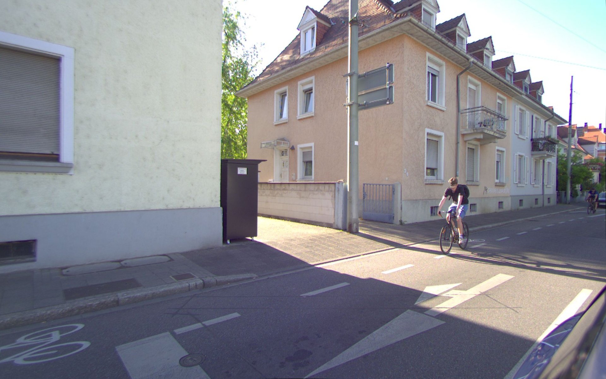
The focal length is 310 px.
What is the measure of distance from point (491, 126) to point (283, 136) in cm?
1051

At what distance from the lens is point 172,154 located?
6.53 meters

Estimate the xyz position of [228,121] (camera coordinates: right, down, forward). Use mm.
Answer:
(-6940, -6139, 30900)

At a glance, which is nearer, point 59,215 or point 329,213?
point 59,215

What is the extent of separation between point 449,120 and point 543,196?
55.8 ft

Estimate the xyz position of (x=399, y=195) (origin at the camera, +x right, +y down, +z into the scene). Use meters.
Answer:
(3.83, 0.36, 11.99)

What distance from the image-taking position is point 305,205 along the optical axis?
37.0 feet

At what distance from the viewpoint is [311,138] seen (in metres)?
16.1

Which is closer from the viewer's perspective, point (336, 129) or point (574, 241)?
point (574, 241)

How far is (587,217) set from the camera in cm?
1614

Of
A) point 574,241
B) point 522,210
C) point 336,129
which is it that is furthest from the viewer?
point 522,210

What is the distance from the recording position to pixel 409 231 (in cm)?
1035

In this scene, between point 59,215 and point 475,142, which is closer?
point 59,215

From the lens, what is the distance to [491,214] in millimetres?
16229

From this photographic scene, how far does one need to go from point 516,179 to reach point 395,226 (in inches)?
580

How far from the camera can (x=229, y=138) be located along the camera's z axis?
27.9 m

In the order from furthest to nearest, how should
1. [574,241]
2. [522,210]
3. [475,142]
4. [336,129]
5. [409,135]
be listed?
[522,210] > [475,142] > [336,129] > [409,135] > [574,241]

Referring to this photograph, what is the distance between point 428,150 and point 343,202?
5964mm

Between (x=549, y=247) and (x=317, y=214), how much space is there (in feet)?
21.2

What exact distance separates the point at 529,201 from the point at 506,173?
5.08 meters

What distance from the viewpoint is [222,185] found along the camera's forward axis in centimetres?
765

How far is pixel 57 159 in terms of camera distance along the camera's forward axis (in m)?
5.43

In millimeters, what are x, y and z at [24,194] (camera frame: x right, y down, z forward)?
(-4422, 135, 5053)
